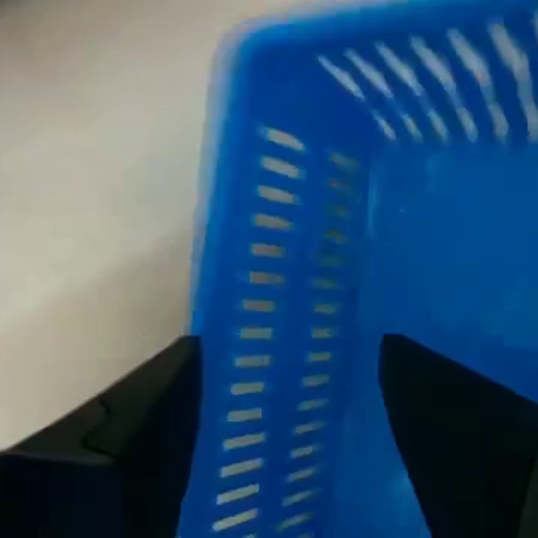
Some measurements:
Relative to the end effector, the blue basket at pixel x=465, y=174 falls on the right.
In the tool frame, the up-or-down offset from the tool line to the blue basket at pixel x=465, y=174 is 0.036 m up.
The fingertips would draw level with the blue basket at pixel x=465, y=174 after a forward move of 0.036 m.
